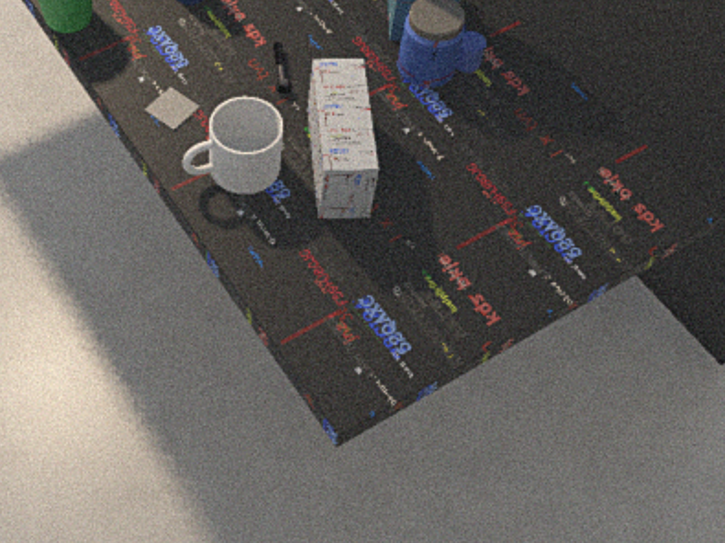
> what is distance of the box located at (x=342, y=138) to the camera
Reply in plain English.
Approximately 1.33 meters.
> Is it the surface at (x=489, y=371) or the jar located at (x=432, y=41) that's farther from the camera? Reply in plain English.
It would be the surface at (x=489, y=371).
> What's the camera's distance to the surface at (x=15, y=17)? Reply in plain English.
About 2.39 meters from the camera.
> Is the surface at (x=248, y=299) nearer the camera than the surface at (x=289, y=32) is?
Yes.
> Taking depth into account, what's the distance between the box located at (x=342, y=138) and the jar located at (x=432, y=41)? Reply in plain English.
Roughly 0.20 meters in a straight line.
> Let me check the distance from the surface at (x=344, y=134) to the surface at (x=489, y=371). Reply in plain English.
Around 0.83 meters.
